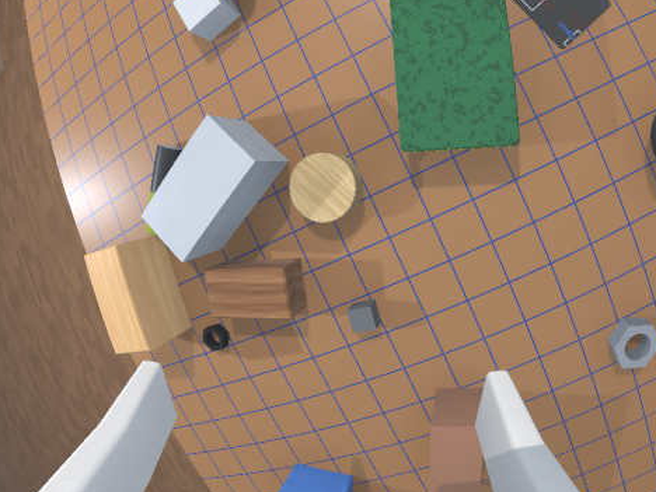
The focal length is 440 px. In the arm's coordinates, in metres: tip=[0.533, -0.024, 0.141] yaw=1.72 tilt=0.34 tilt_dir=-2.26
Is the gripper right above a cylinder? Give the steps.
Cylinder: at (325, 187)
Spot straight below the gripper: (407, 260)
Offset right in the image ≈ -0.050 m
Offset up in the image ≈ 0.050 m
Image right, in the arm's axes = (cos(yaw), sin(yaw)) = (cos(1.72), sin(1.72)) = (-0.149, 0.989)
Image up, in the arm's axes = (-sin(yaw), cos(yaw)) = (-0.989, -0.149)
Move = offset right × image right + offset up × image up = -0.050 × (-0.149, 0.989) + 0.050 × (-0.989, -0.149) = (-0.042, -0.057) m
Target = tip + move = (0.533, -0.024) + (-0.042, -0.057) = (0.491, -0.081) m
Length of the move = √((-0.042)² + (-0.057)²) = 0.071 m
Lined up (within 0.02 m)? 0.071 ≥ 0.02, so no
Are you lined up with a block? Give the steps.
Block: at (257, 289)
Spot straight below the gripper: (407, 260)
Offset right in the image ≈ -0.096 m
Offset up in the image ≈ -0.019 m
Image right, in the arm's axes = (cos(yaw), sin(yaw)) = (cos(1.72), sin(1.72)) = (-0.149, 0.989)
Image up, in the arm's axes = (-sin(yaw), cos(yaw)) = (-0.989, -0.149)
Move = offset right × image right + offset up × image up = -0.096 × (-0.149, 0.989) + (-0.019) × (-0.989, -0.149) = (0.033, -0.092) m
Target = tip + move = (0.533, -0.024) + (0.033, -0.092) = (0.566, -0.116) m
Length of the move = √(0.033² + (-0.092)²) = 0.098 m
Lined up (within 0.02 m)? 0.098 ≥ 0.02, so no
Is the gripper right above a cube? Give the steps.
Cube: at (363, 316)
Spot straight below the gripper: (407, 260)
Offset right in the image ≈ -0.026 m
Offset up in the image ≈ -0.037 m
Image right, in the arm's axes = (cos(yaw), sin(yaw)) = (cos(1.72), sin(1.72)) = (-0.149, 0.989)
Image up, in the arm's axes = (-sin(yaw), cos(yaw)) = (-0.989, -0.149)
Move = offset right × image right + offset up × image up = -0.026 × (-0.149, 0.989) + (-0.037) × (-0.989, -0.149) = (0.040, -0.020) m
Target = tip + move = (0.533, -0.024) + (0.040, -0.020) = (0.573, -0.044) m
Length of the move = √(0.040² + (-0.020)²) = 0.045 m
Lined up (within 0.02 m)? 0.045 ≥ 0.02, so no
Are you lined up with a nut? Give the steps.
Nut: at (212, 341)
Spot straight below the gripper: (407, 260)
Offset right in the image ≈ -0.155 m
Offset up in the image ≈ -0.079 m
Image right, in the arm's axes = (cos(yaw), sin(yaw)) = (cos(1.72), sin(1.72)) = (-0.149, 0.989)
Image up, in the arm's axes = (-sin(yaw), cos(yaw)) = (-0.989, -0.149)
Move = offset right × image right + offset up × image up = -0.155 × (-0.149, 0.989) + (-0.079) × (-0.989, -0.149) = (0.101, -0.142) m
Target = tip + move = (0.533, -0.024) + (0.101, -0.142) = (0.634, -0.166) m
Length of the move = √(0.101² + (-0.142)²) = 0.174 m
Lined up (within 0.02 m)? 0.174 ≥ 0.02, so no
